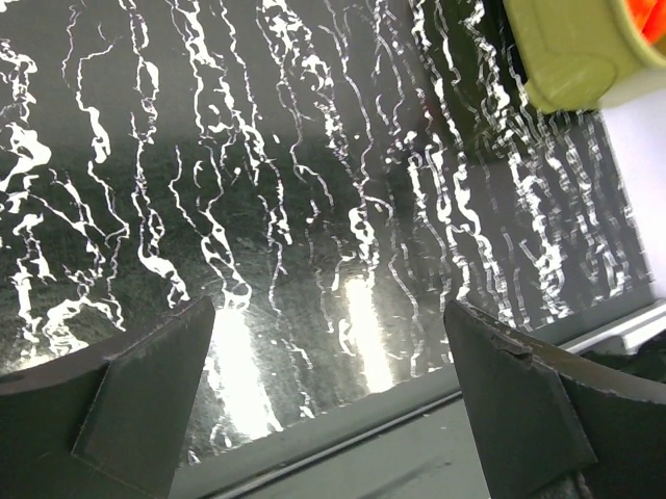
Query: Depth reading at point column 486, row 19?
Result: 64.2 centimeters
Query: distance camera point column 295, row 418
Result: 39.3 centimeters
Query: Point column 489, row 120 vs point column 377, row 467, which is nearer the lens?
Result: point column 377, row 467
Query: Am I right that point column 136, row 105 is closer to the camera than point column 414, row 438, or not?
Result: yes
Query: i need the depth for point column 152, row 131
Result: 38.3 centimeters
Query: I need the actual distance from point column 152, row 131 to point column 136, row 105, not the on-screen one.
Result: 2.8 centimeters
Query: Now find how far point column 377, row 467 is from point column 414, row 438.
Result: 5.4 centimeters
